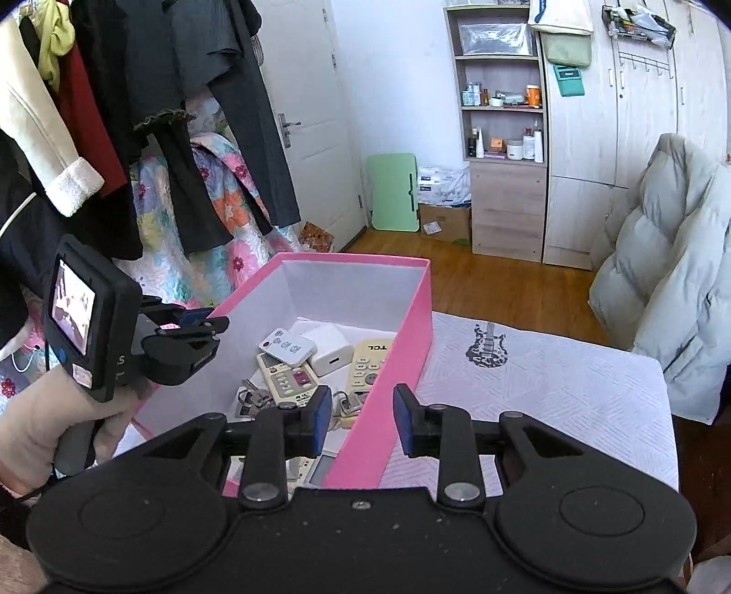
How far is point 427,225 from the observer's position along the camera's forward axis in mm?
2217

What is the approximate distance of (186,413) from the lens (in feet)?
1.01

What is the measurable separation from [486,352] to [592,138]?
1.63 meters

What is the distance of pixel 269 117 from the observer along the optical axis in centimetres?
84.9

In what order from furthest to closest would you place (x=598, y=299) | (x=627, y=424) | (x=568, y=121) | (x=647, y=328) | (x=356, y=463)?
(x=568, y=121)
(x=598, y=299)
(x=647, y=328)
(x=627, y=424)
(x=356, y=463)

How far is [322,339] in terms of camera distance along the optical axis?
15.68 inches

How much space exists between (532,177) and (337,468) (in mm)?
1870

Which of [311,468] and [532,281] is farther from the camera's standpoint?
[532,281]

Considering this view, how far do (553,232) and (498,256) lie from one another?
1.292 ft

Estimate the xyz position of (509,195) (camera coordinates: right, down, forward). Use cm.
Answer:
(82.4, -67.8, 170.1)

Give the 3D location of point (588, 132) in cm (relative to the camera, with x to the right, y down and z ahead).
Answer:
(113.1, -92.3, 124.3)

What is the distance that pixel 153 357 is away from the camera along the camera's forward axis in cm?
19.8

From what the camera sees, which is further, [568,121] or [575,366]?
[568,121]

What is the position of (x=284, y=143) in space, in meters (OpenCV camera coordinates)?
(-0.410, -0.914, 1.599)

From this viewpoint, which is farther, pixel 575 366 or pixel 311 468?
pixel 575 366

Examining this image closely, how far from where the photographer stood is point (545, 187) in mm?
1560

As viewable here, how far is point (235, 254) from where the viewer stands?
111.7 cm

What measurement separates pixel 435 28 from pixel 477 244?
1.41 meters

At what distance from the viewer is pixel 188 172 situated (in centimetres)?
87.3

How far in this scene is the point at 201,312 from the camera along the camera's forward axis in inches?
12.34

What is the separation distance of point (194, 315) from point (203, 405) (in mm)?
101

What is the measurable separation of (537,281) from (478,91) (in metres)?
1.11

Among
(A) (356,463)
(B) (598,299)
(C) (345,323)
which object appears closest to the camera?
(A) (356,463)
